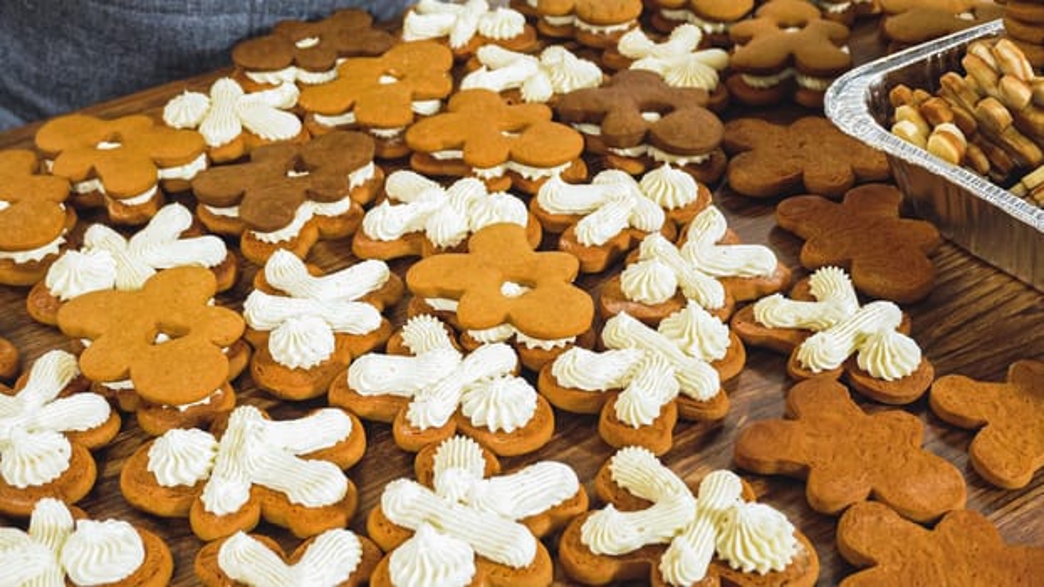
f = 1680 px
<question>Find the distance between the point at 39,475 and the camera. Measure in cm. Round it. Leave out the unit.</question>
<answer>61</answer>
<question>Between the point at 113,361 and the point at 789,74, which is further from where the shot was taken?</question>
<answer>point at 789,74</answer>
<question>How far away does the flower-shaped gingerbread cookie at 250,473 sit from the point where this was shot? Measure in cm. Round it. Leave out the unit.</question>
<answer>61</answer>
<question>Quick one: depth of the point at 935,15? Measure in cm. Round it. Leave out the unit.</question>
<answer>83</answer>
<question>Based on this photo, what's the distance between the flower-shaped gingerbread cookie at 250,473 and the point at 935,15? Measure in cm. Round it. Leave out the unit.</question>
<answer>43</answer>
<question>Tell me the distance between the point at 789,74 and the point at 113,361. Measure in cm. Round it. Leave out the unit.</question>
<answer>36</answer>
